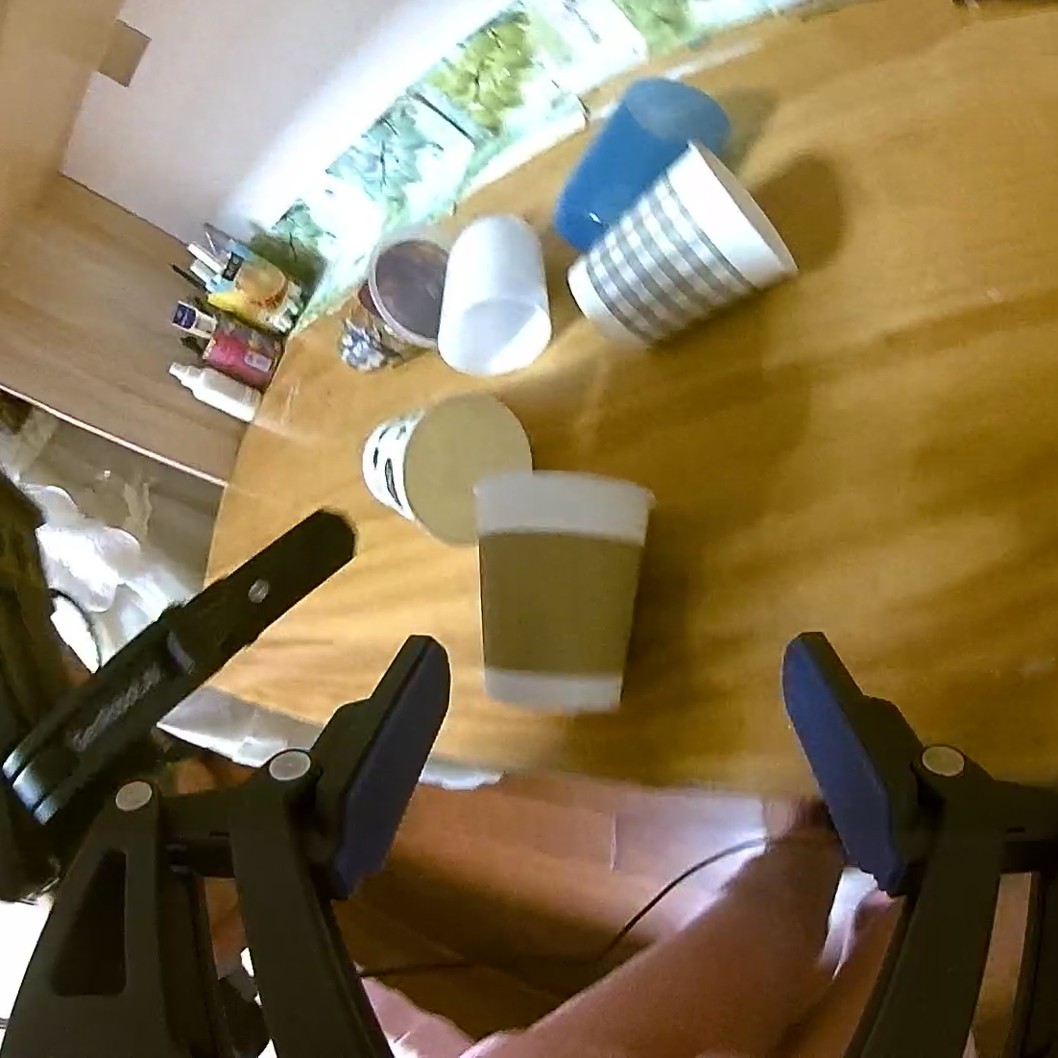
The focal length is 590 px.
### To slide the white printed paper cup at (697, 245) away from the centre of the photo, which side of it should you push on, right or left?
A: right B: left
B

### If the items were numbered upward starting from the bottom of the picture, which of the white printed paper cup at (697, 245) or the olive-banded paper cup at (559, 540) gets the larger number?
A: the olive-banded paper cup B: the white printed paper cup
B

